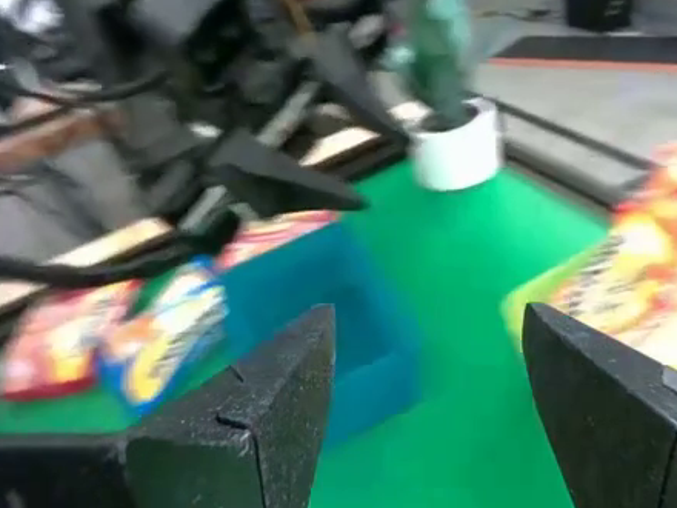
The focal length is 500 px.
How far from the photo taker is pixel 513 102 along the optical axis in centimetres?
288.2

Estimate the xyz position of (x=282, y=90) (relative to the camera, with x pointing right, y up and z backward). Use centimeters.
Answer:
(-3.0, 9.0, -28.1)

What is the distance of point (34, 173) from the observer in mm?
1721

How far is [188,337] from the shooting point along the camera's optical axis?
477 millimetres

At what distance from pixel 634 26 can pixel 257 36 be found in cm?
369.2

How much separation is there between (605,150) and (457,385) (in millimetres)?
2197

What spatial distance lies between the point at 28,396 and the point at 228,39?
0.427 meters

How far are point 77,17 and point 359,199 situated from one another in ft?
0.723

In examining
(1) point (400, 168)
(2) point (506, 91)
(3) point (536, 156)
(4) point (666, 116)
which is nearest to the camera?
(3) point (536, 156)

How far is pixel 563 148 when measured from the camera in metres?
2.291

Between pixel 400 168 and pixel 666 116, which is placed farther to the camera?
pixel 666 116

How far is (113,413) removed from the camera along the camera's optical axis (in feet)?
1.549

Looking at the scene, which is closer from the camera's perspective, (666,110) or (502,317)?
(502,317)

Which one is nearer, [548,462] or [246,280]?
[548,462]

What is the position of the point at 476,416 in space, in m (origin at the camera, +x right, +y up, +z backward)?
(0.097, -0.114, -0.346)

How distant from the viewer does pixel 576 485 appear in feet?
0.268

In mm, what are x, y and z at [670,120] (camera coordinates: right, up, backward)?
(1562, 628, -2194)

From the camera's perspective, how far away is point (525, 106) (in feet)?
9.108

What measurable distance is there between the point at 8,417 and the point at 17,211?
1.553m

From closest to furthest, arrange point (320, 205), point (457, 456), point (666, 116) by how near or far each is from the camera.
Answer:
point (320, 205)
point (457, 456)
point (666, 116)

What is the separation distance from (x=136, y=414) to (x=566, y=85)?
303.1cm

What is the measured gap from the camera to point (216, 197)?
11.17 inches

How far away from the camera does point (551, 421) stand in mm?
90
